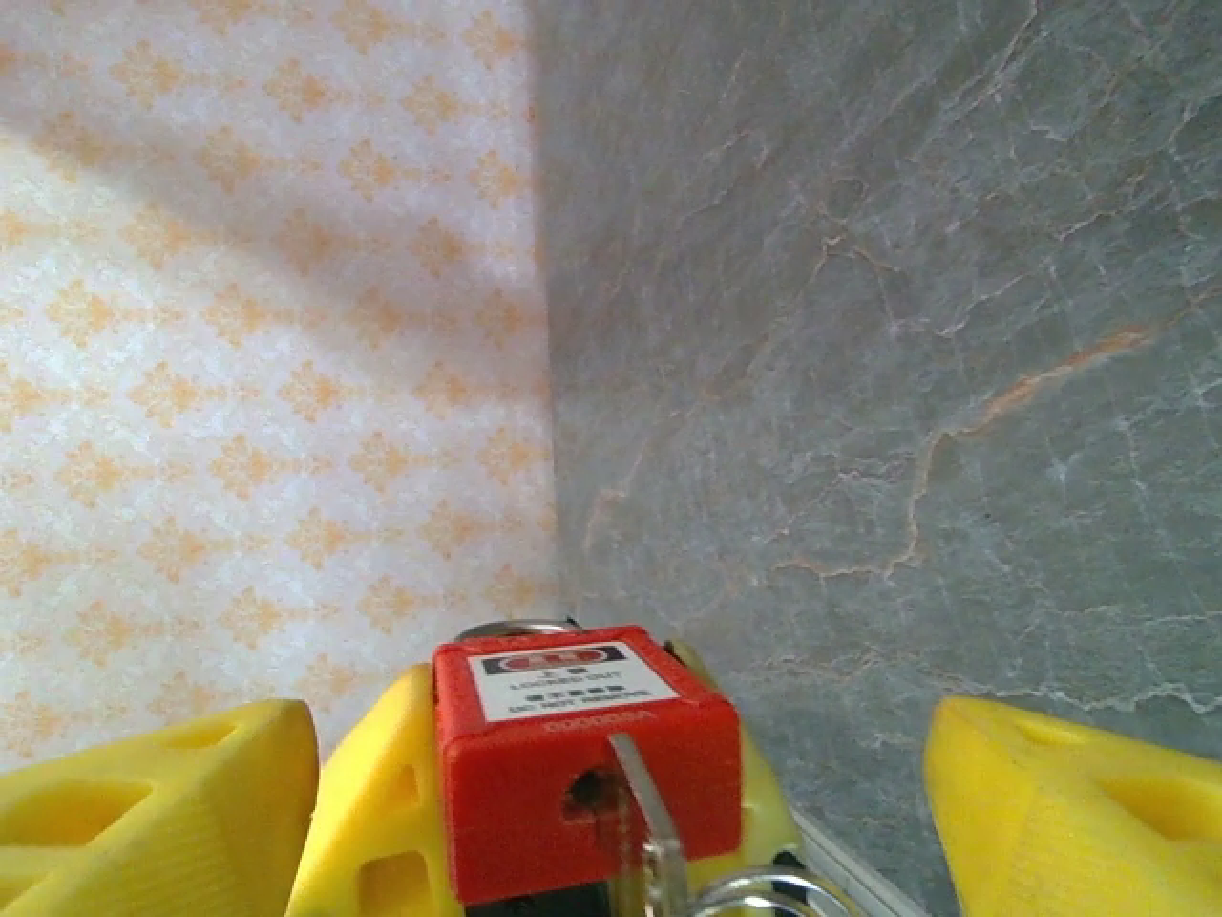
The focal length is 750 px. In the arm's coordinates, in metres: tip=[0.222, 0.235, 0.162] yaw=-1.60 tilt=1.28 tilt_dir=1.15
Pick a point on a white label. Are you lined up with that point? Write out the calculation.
White label: pixel (592, 677)
Where the gripper would land if lowered straight down: (621, 733)
Gap right in the picture ~ -0.017 m
Gap up in the picture ~ 0.001 m
Picture right, in the arm's axes = (cos(yaw), sin(yaw)) = (cos(-1.60), sin(-1.60)) = (-0.029, -1.000)
Picture up, in the arm's axes = (-sin(yaw), cos(yaw)) = (1.000, -0.029)
Move = gap right * picture right + gap up * picture up = -0.017 * (-0.029, -1.000) + 0.001 * (1.000, -0.029) = (0.001, 0.017) m
New position = tip + move = (0.222, 0.235) + (0.001, 0.017) = (0.223, 0.252) m
Length of the move = sqrt(0.001**2 + 0.017**2) = 0.017 m
Lined up (within 0.02 m)? 0.017 < 0.02, so yes
